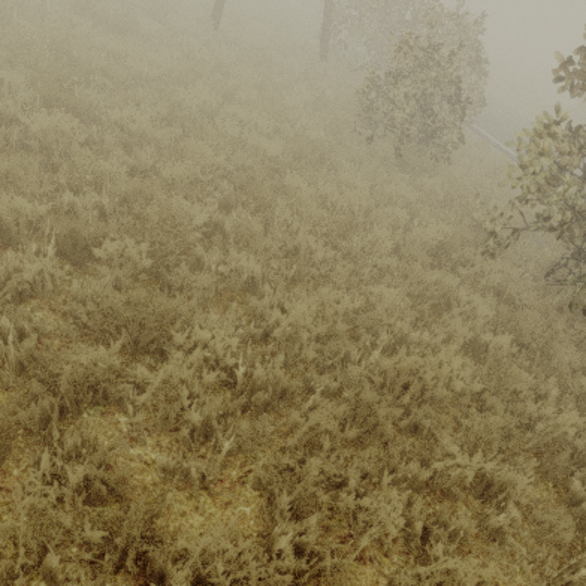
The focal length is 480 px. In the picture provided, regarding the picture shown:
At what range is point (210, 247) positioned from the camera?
587 cm

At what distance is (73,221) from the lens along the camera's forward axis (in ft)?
15.7

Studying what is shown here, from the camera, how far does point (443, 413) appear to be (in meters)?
4.84

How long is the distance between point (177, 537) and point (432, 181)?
8.24 meters

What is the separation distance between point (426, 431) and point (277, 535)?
1703 millimetres

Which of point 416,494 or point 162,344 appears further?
point 162,344

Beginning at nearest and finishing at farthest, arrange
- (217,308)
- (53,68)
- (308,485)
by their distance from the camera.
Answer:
(308,485) → (217,308) → (53,68)

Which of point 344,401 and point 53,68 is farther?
point 53,68

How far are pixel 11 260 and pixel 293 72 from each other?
11.9 meters

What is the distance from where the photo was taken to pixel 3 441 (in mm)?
2997

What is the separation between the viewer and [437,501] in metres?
3.87

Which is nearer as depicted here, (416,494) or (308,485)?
(308,485)

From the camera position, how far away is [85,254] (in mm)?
4892

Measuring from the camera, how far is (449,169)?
10.4 metres

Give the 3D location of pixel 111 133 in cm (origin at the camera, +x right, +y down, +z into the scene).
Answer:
(-245, -210, 703)

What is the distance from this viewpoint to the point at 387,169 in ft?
32.5

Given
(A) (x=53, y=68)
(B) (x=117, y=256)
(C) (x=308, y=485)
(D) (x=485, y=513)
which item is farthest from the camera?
(A) (x=53, y=68)

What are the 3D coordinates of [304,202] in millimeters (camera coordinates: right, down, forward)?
(167, -1137, 6518)

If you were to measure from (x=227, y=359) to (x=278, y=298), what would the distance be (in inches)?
50.1

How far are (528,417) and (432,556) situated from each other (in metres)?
2.57

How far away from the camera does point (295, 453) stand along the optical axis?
11.1 ft

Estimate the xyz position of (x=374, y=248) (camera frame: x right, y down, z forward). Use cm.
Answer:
(113, -56, 661)

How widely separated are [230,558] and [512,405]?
335 centimetres
